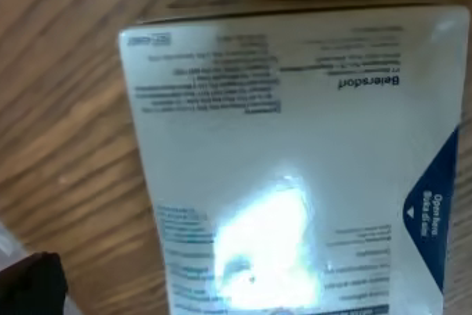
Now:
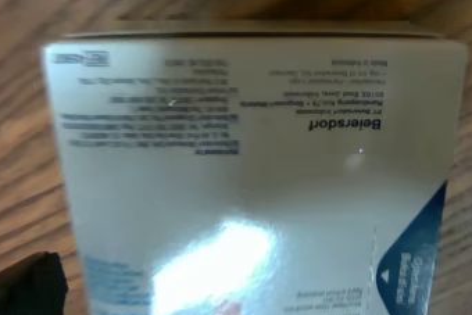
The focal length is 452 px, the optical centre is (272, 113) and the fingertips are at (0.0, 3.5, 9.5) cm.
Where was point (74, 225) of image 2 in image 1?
[147, 182]
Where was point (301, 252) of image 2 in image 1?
[337, 195]
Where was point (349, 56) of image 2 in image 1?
[368, 24]
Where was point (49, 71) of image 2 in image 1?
[123, 52]
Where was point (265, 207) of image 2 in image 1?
[305, 157]
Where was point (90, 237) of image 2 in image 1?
[161, 191]
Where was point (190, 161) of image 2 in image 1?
[242, 120]
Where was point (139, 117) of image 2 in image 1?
[198, 85]
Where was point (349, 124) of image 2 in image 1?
[372, 81]
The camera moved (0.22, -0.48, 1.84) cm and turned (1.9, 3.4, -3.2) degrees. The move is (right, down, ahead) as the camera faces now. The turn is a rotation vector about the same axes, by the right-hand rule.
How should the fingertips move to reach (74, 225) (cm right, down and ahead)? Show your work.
In image 1: (147, 182)
Lens distortion: small
Without the rotation = (147, 182) rotated by (-1.9, -3.4, 3.2) degrees = (113, 191)
Shift in x = 113 − 74 = 39 px
Pixels from centre = 113 − 272 = -159 px
Depth = (focal length × move right − pixels from centre × move ahead) ÷ shift = (452 × 0.22 − (-159) × 1.84) ÷ 39 = (99.44 − (-292.56)) ÷ 39 = 392 ÷ 39 = 10.1 cm
Right of the camera = (x − centre x) × depth ÷ focal length = (74 − 272) × 10.1 ÷ 452 = -4.4 cm
Down from the camera = (y − centre y) × depth ÷ focal length = (225 − 113) × 10.1 ÷ 452 = 2.5 cm
Offset = (right, down, depth) − fingertips = (-4.4, 2.5, 10.1) − (0.0, 3.5, 9.5) = (-4.4, -1.0, 0.6) cm
Between the fingers? maybe
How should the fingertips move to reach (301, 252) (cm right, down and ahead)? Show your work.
In image 1: (337, 195)
Lens distortion: small
Without the rotation = (337, 195) rotated by (-1.9, -3.4, 3.2) degrees = (305, 213)
Shift in y = 213 − 252 = -39 px
Pixels from centre = 213 − 113 = 100 px
Depth = (focal length × move down − pixels from centre × move ahead) ÷ shift = (452 × (-0.48) − 100 × 1.84) ÷ (-39) = (-216.96 − 184) ÷ (-39) = -400.96 ÷ (-39) = 10.3 cm
Right of the camera = (x − centre x) × depth ÷ focal length = (301 − 272) × 10.3 ÷ 452 = 0.7 cm
Down from the camera = (y − centre y) × depth ÷ focal length = (252 − 113) × 10.3 ÷ 452 = 3.2 cm
Offset = (right, down, depth) − fingertips = (0.7, 3.2, 10.3) − (0.0, 3.5, 9.5) = (0.7, -0.3, 0.8) cm
Between the fingers? maybe
